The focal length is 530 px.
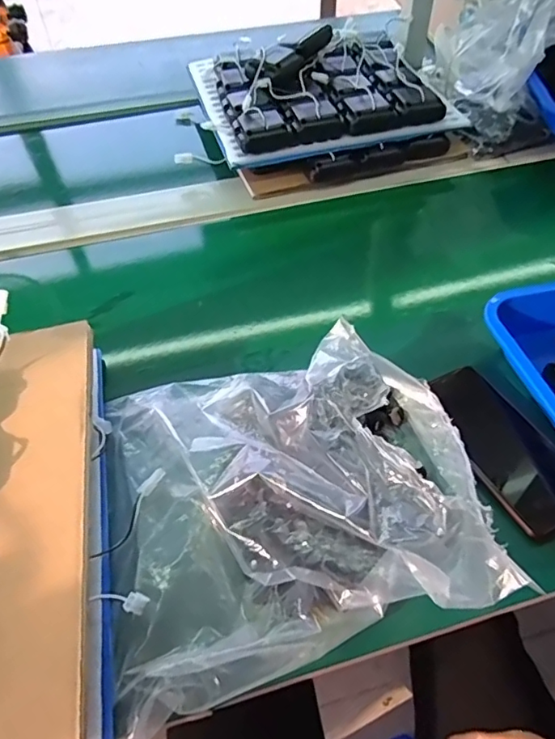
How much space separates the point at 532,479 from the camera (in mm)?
473

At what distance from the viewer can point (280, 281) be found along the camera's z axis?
0.947m

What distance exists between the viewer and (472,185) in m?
0.820

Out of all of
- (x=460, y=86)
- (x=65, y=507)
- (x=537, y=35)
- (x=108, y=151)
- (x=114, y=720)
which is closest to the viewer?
(x=114, y=720)

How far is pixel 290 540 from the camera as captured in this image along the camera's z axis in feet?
1.180

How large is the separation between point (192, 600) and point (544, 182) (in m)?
0.804

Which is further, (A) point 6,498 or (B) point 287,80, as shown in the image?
(B) point 287,80

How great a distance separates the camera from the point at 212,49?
3.129 feet

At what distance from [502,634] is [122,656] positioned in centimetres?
42.2

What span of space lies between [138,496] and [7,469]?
0.321 feet

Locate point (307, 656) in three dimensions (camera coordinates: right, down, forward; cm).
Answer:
(2.0, 19.1, 35.3)

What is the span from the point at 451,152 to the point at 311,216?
22.6 centimetres

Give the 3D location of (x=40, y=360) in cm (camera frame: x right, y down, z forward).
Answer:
(-20.8, -0.8, 46.4)

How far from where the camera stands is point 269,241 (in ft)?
2.903

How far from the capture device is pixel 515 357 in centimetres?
47.8

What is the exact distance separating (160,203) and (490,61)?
497 millimetres

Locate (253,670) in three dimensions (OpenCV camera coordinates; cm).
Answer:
(-1.6, 20.0, 35.1)

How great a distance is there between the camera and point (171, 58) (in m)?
0.974

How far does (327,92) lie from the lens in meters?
0.762

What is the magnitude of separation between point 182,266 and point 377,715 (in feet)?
2.930

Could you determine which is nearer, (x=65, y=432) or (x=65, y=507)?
(x=65, y=507)

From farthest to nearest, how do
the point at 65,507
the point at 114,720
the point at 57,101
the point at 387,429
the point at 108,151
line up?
the point at 108,151 → the point at 57,101 → the point at 387,429 → the point at 65,507 → the point at 114,720

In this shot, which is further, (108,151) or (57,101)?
(108,151)
